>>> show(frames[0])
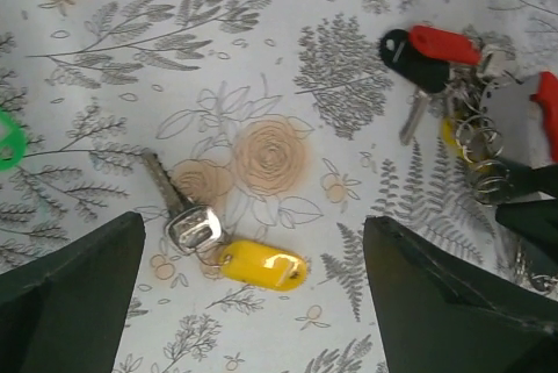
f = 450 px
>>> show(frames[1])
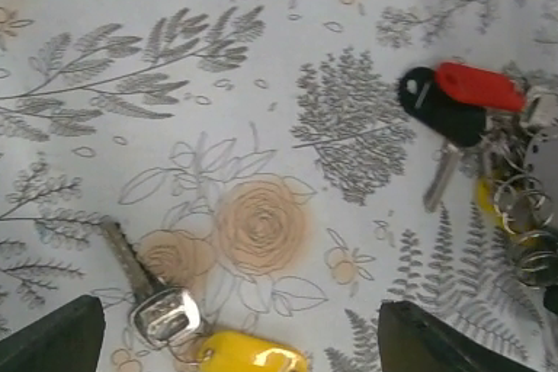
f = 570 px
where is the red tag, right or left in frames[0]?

right

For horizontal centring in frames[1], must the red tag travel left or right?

left

